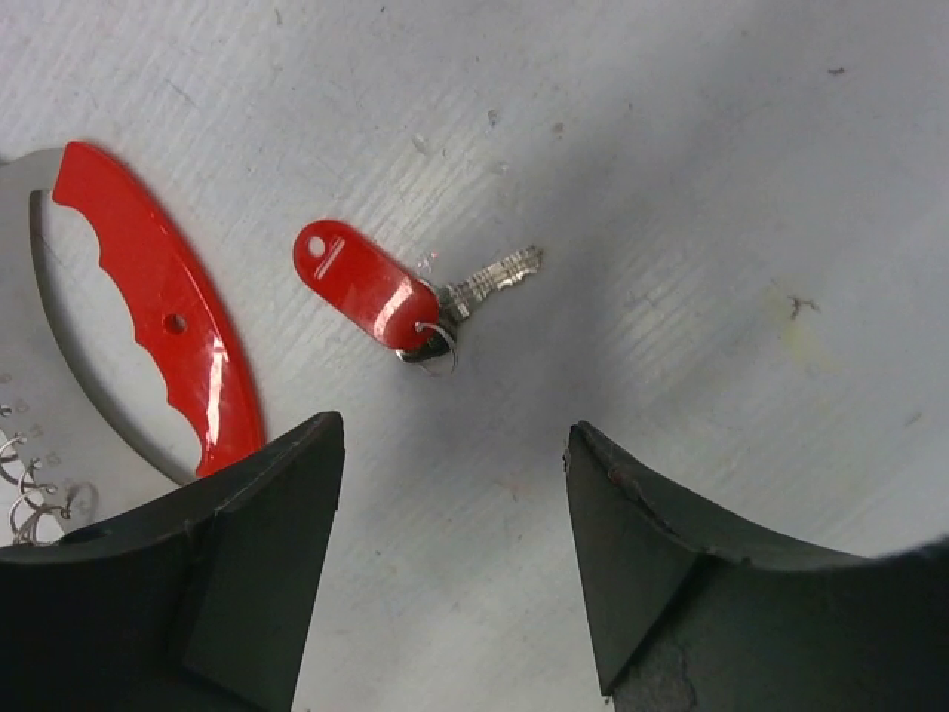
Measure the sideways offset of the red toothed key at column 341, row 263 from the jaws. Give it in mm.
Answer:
Left by 34 mm
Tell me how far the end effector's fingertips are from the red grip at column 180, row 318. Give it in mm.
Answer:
Roughly 100 mm
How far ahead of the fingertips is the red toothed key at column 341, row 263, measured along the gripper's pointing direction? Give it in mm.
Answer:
Roughly 50 mm
